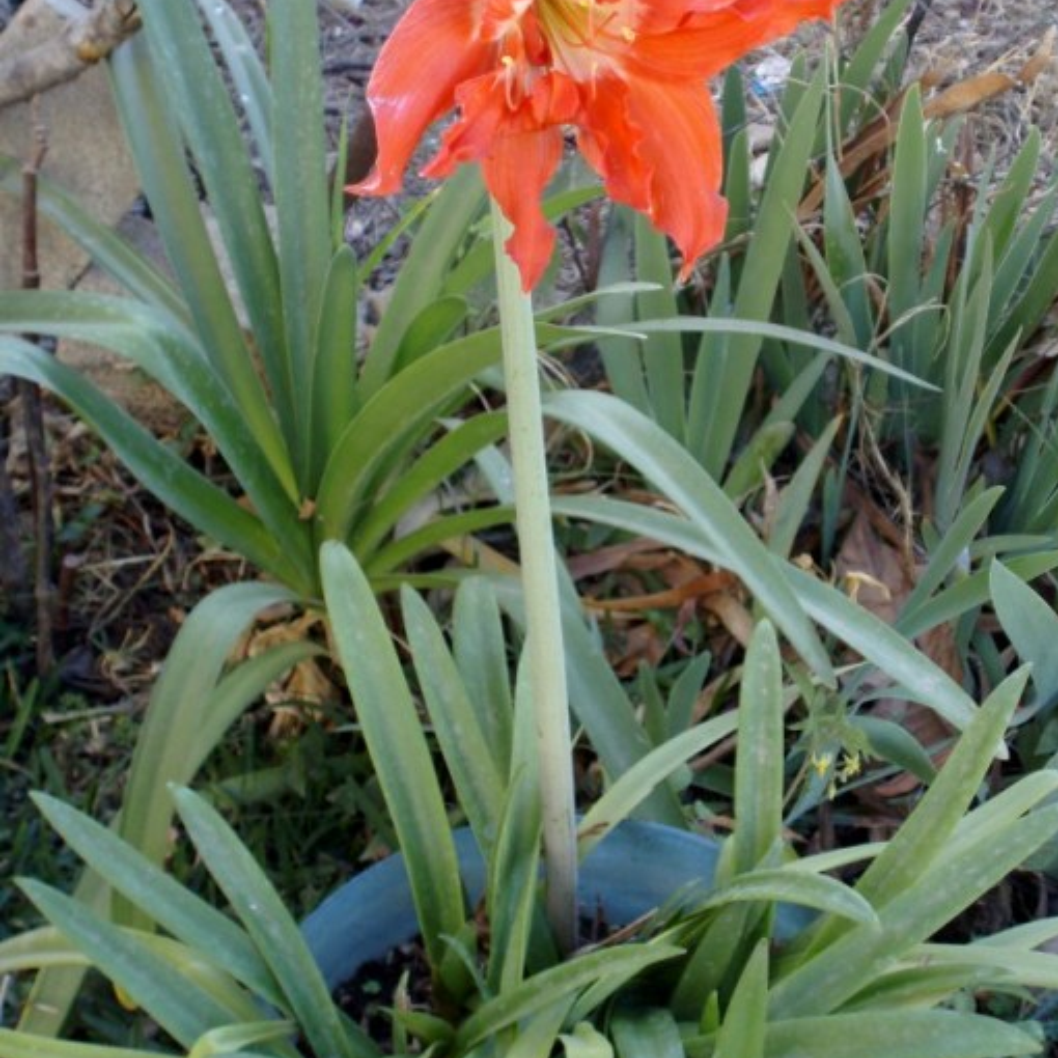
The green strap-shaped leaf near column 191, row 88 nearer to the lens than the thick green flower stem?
No.
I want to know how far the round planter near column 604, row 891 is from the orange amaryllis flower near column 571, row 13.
It's about 0.59 m.
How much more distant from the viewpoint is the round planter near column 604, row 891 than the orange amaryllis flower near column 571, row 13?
Roughly 0.40 m farther from the camera.
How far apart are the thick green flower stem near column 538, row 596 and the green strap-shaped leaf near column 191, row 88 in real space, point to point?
0.52 m
